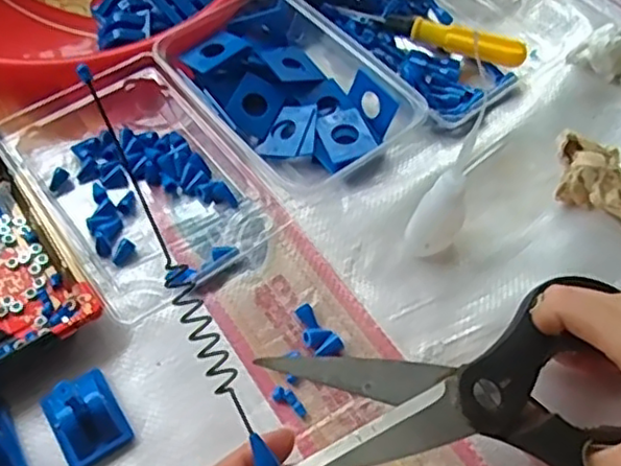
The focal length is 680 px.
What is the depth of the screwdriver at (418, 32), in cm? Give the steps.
Opposite edges: (332, 8), (527, 58)
Physical size across the line of sight ≈ 14.5 cm
Apparent size = sqrt((527 - 332)^2 + (58 - 8)^2) = 201 px
Depth = focal length * physical size / apparent size = 680 * 14.5 / 201 = 49.1 cm
